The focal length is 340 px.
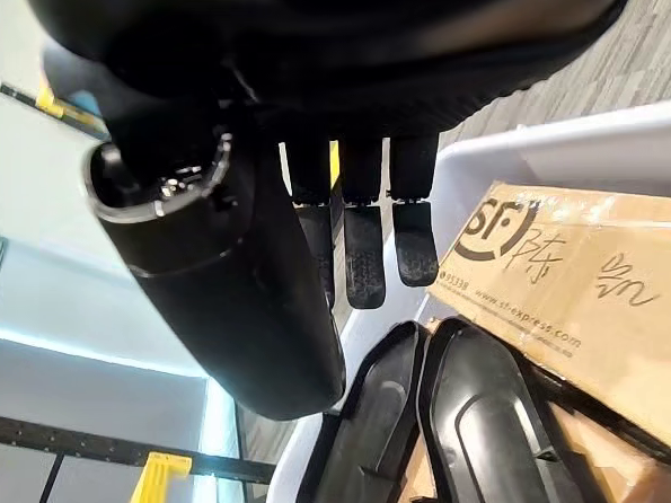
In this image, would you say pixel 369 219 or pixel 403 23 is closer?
pixel 403 23

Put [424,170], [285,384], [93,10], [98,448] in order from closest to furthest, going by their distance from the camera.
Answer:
1. [93,10]
2. [285,384]
3. [424,170]
4. [98,448]

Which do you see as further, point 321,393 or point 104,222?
point 321,393

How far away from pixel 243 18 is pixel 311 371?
0.068 metres

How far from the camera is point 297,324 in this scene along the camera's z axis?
70mm

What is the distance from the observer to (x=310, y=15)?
45mm

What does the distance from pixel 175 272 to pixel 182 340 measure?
2.0 cm

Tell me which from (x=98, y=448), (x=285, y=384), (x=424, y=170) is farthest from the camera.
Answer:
(x=98, y=448)

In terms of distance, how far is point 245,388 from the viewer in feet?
0.251

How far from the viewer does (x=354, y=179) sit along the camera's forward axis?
13.2cm

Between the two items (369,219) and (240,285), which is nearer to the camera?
(240,285)

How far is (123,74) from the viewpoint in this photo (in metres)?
0.048

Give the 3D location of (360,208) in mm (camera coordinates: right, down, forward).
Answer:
(10, -18, 138)

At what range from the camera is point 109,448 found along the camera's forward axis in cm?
71.3

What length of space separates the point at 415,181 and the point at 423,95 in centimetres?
8.1

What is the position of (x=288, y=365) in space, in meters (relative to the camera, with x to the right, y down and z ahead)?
(-0.011, 0.025, 0.075)

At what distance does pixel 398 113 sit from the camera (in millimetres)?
66

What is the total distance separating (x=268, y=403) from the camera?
0.266 ft

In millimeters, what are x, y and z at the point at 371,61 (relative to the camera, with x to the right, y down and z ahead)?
(5, -29, 52)

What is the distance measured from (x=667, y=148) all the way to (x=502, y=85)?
26.6 cm

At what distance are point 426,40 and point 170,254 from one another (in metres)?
0.050

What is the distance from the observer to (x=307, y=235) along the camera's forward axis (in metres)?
0.125
